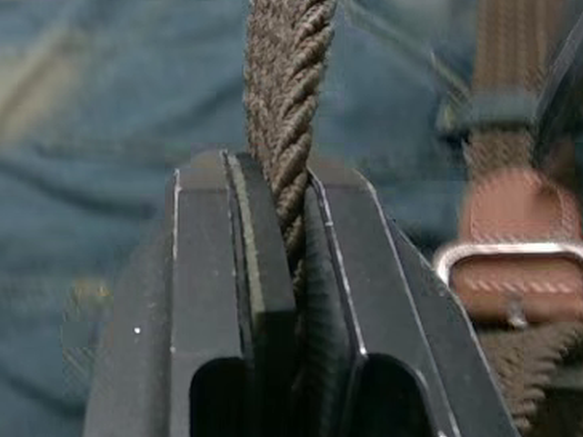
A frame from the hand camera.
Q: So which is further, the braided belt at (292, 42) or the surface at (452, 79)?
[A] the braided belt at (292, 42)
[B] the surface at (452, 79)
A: B
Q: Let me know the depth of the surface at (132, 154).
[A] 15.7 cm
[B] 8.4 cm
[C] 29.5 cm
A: C
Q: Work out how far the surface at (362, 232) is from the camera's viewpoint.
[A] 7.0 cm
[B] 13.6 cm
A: A
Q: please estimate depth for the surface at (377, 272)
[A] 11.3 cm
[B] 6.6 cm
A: B
